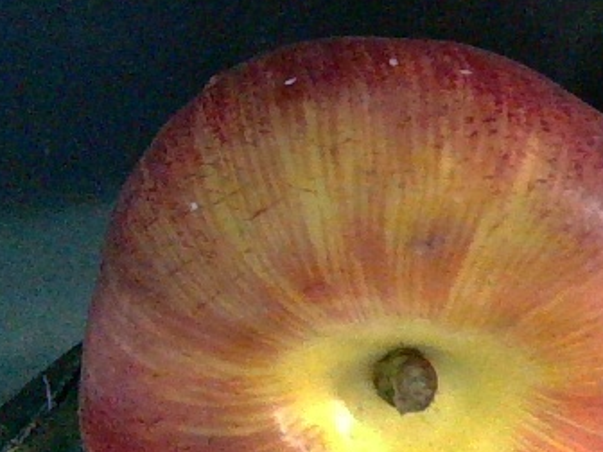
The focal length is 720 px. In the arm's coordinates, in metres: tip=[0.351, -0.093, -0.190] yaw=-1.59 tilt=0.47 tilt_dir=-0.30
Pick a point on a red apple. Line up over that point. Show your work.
Red apple: pixel (402, 345)
Where the gripper would land: (395, 371)
Gap right in the image ≈ -0.006 m
Gap up in the image ≈ 0.012 m
Image right, in the arm's axes = (cos(yaw), sin(yaw)) = (cos(-1.59), sin(-1.59)) = (-0.019, -1.000)
Image up, in the arm's axes = (-sin(yaw), cos(yaw)) = (1.000, -0.019)
Move = gap right · image right + gap up · image up = -0.006 · (-0.019, -1.000) + 0.012 · (1.000, -0.019) = (0.012, 0.006) m
Goal = tip + move = (0.351, -0.093) + (0.012, 0.006) = (0.363, -0.087) m
Length of the move = √(0.012² + 0.006²) = 0.013 m
Lined up before moving (within 0.02 m)? 0.013 < 0.02, so yes
